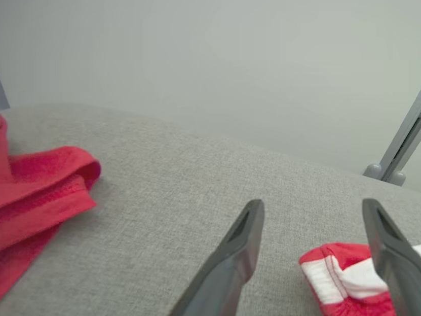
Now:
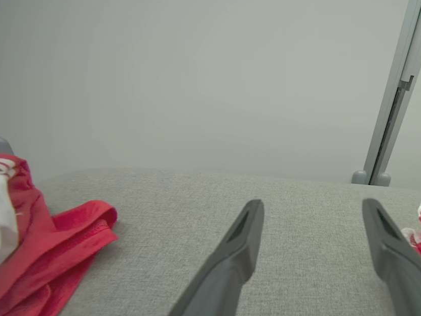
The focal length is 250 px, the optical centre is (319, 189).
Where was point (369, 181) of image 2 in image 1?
[382, 177]
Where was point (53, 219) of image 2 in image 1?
[11, 162]
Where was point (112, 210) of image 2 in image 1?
[94, 164]
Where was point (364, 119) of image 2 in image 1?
[393, 110]
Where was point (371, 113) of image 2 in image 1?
[403, 104]
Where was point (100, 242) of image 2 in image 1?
[70, 208]
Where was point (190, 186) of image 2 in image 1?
[197, 148]
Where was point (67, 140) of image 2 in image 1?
[60, 66]
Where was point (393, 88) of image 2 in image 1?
out of view
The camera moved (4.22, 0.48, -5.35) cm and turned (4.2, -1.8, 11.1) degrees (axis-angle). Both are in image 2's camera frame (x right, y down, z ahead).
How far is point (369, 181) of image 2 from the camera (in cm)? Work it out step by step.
Match in image 1: (382, 177)
Lens distortion: small
Corrected for the turn = (382, 177) rotated by (-4.2, 1.8, -11.1) degrees = (388, 182)
Disparity in x = 388 - 369 = 19 px
Pixels from centre = 388 - 319 = 69 px
Depth = (focal length · move right - pixels from centre · move ahead) / disparity = (250 · 4.22 - 69 · (-5.35)) / 19 = (1055 - (-369.15)) / 19 = 1424.15 / 19 = 75.0 cm
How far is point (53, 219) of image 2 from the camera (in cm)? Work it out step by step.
Match in image 1: (11, 162)
Lens distortion: too large to triangulate
Depth ≈ 20.1 cm
